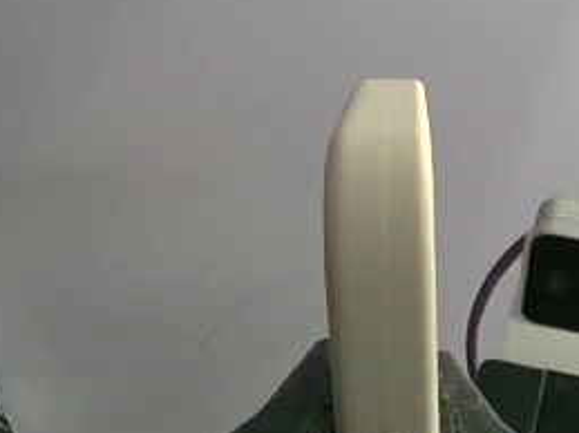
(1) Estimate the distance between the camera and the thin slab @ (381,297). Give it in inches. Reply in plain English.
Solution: 3.8 inches.
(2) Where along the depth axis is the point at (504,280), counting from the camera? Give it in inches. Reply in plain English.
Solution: Estimated at 27.8 inches.
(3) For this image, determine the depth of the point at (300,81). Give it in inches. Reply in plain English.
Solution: 28.6 inches from the camera.
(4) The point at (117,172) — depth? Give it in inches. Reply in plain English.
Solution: Roughly 29.7 inches.
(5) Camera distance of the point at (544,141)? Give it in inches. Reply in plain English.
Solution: About 26.9 inches from the camera.
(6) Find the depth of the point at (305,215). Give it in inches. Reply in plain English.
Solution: 28.8 inches.
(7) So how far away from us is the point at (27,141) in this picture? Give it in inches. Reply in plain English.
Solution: 30.1 inches or so.
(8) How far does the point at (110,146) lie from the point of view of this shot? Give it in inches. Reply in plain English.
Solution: Estimated at 29.7 inches.
